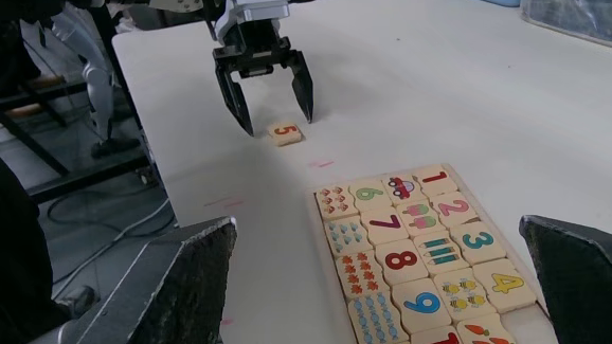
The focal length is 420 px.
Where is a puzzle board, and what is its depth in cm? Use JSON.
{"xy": [448, 341], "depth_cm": 22.8}
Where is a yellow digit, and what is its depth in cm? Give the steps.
Pixel: (506, 283)
Edges: (497, 284), (523, 284)
Span in the image = 523 - 497 = 26 px
Actual span ~ 1.7 cm
Distance from the camera = focal length * actual span / span in the image = 420 * 1.7 / 26 = 27.5 cm
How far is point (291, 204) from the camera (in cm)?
33.3
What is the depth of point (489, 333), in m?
0.23
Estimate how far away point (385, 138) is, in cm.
40.0
